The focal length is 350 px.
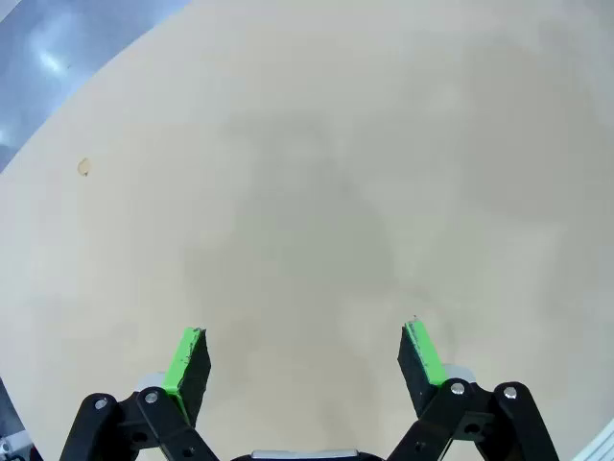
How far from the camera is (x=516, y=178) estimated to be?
0.248 m

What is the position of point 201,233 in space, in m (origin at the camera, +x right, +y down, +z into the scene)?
(-0.082, -0.002, 0.267)

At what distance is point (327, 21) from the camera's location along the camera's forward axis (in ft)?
0.920

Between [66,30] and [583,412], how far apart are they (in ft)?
8.022

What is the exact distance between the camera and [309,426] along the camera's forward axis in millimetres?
241

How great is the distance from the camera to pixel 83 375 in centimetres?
26.4

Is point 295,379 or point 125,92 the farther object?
point 125,92

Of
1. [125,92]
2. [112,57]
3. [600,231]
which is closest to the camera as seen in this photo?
[600,231]

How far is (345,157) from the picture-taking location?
26.3 centimetres

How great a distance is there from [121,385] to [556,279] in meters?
0.385

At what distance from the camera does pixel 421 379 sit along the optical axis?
10.8cm

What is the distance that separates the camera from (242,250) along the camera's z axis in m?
0.262

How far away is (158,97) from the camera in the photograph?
0.287 meters

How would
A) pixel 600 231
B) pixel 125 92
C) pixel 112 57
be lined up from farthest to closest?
pixel 112 57 → pixel 125 92 → pixel 600 231

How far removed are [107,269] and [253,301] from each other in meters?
0.138

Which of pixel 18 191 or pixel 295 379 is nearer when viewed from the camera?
pixel 295 379

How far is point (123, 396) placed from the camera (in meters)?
0.258

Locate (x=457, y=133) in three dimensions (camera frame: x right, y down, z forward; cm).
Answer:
(12.3, -8.4, 25.7)

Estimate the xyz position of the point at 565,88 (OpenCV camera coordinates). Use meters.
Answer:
(0.255, -0.145, 0.252)

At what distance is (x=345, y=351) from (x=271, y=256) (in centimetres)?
9.0

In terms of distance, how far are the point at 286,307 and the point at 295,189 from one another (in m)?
0.089

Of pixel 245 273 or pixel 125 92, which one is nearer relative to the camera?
pixel 245 273

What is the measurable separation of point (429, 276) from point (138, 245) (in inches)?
9.27
